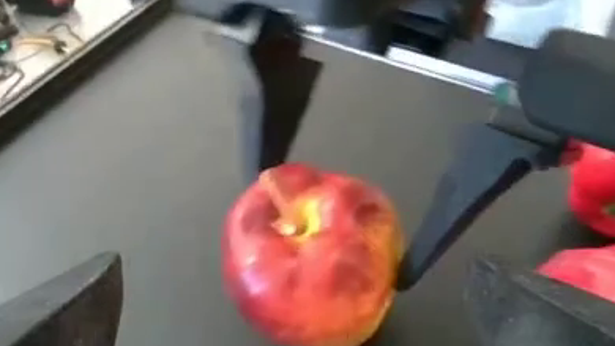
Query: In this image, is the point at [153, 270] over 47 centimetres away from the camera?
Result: no
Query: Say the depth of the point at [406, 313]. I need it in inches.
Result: ~9.8 inches
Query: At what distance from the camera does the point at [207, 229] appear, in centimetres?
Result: ~30.3 centimetres
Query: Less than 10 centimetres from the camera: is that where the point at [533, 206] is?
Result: no
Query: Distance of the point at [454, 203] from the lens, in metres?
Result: ~0.181 metres
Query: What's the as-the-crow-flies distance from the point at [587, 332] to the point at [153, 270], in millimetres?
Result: ~246 millimetres
